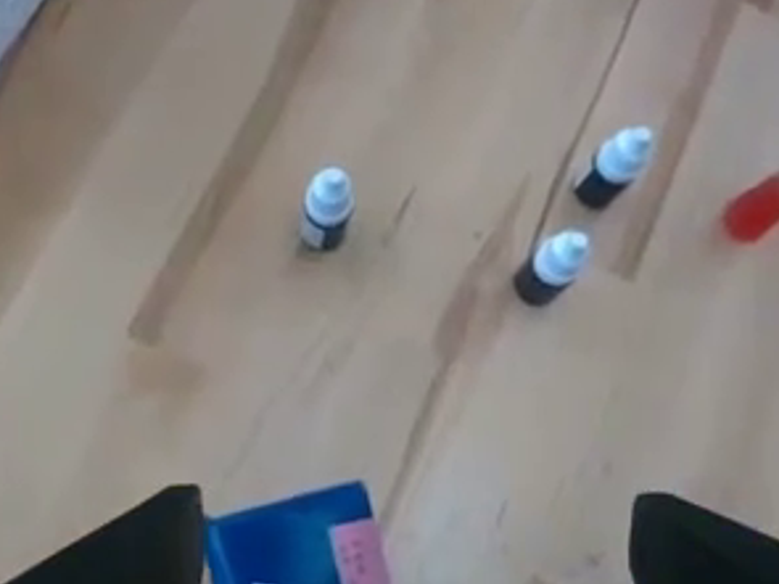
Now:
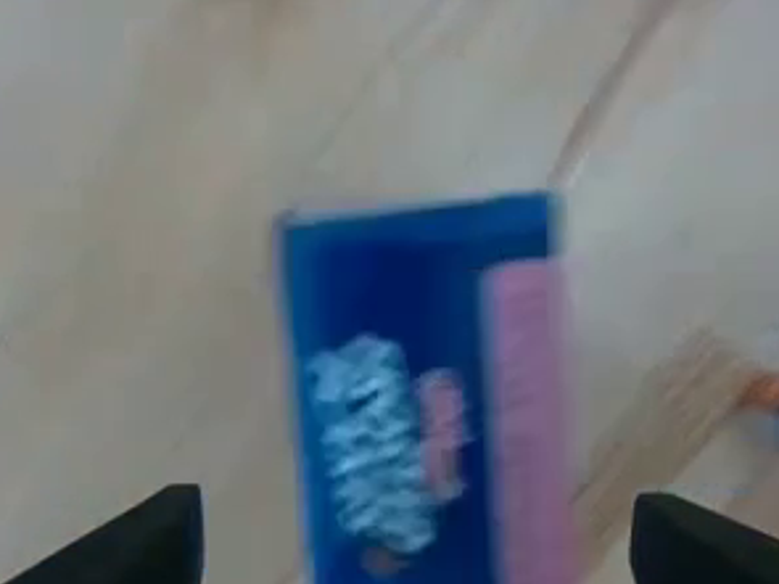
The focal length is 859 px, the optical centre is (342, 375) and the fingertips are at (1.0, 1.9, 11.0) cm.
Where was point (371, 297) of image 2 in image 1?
[260, 557]
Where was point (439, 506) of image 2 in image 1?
out of view
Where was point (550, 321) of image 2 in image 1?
[381, 561]
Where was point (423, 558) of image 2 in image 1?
out of view
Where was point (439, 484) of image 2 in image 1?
out of view
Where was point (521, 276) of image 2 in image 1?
[354, 530]
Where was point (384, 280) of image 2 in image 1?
[267, 545]
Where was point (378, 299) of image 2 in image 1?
[265, 558]
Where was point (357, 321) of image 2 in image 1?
[254, 574]
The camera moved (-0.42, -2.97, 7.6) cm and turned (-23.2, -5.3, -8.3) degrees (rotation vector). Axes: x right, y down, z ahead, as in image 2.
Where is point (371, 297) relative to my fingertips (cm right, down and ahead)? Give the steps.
In image 1: (260, 557)
Lens distortion: small
Corrected for the turn = (260, 557) rotated by (23.2, 5.3, 8.3) degrees = (341, 197)
Parallax in y = 197 - 297 = -100 px
Pixels from centre = 197 - 375 = -178 px
Depth = (focal length · move down - pixels from centre · move ahead) / parallax = (859 · (-2.97) - (-178) · 7.6) / (-100) = (-2551.23 - (-1352.8)) / (-100) = -1198.43 / (-100) = 12.0 cm
Right of the camera = (x - centre x) · depth / focal length = (371 - 342) · 12.0 / 859 = 0.4 cm
Down from the camera = (y - centre y) · depth / focal length = (297 - 375) · 12.0 / 859 = -1.1 cm
Offset = (right, down, depth) - fingertips = (0.4, -1.1, 12.0) - (1.0, 1.9, 11.0) = (-0.6, -3.0, 1.0) cm
Between the fingers? no
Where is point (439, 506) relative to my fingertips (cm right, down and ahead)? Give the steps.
In image 1: out of view, so can't triangulate
Depth ≈ 12.6 cm
Right of the camera = (x - centre x) · depth / focal length = (439 - 342) · 12.6 / 859 = 1.4 cm
Down from the camera = (y - centre y) · depth / focal length = (506 - 375) · 12.6 / 859 = 1.9 cm
Offset = (right, down, depth) - fingertips = (1.4, 1.9, 12.6) - (1.0, 1.9, 11.0) = (0.4, 0.0, 1.6) cm
Between the fingers? no
